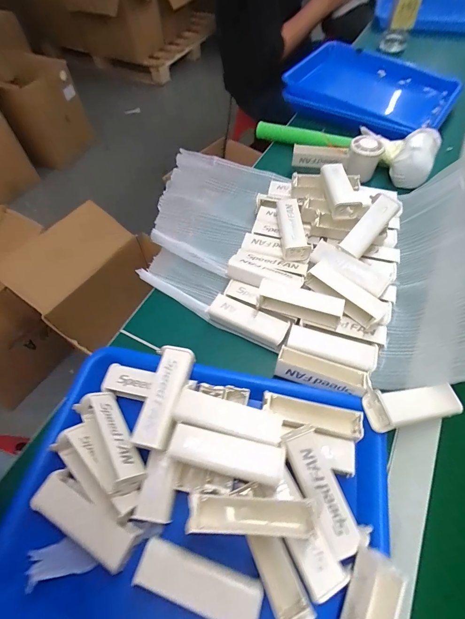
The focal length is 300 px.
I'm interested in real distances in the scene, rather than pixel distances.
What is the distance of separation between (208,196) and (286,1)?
1088 mm

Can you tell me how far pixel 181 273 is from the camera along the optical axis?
1.495 feet

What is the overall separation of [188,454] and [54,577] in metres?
0.151

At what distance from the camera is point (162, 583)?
0.821 feet

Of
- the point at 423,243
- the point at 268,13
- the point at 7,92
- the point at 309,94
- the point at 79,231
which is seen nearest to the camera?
the point at 423,243

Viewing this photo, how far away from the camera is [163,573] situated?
0.254 m

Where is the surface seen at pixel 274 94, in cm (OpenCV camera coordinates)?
(15.1, -78.4, 110.3)

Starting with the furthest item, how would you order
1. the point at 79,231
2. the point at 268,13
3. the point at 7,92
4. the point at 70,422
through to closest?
1. the point at 7,92
2. the point at 268,13
3. the point at 79,231
4. the point at 70,422

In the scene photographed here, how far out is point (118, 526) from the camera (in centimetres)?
26.6

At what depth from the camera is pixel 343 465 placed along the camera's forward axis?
0.291 meters

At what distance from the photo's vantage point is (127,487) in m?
0.279

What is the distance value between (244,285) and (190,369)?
0.452ft

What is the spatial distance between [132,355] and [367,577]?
297mm

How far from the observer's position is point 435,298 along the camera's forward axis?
15.04 inches

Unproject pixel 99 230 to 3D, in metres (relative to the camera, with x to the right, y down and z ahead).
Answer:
(-0.414, -0.248, 0.942)

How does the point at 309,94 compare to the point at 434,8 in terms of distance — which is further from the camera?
the point at 434,8

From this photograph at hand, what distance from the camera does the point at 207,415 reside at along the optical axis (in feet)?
0.954

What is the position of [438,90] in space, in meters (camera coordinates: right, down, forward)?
(0.454, -0.482, 0.665)

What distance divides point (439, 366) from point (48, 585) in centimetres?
42.3

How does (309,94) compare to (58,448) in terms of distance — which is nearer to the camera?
(58,448)

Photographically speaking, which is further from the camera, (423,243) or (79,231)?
(79,231)

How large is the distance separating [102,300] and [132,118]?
184.9 centimetres

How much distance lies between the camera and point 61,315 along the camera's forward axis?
902 mm
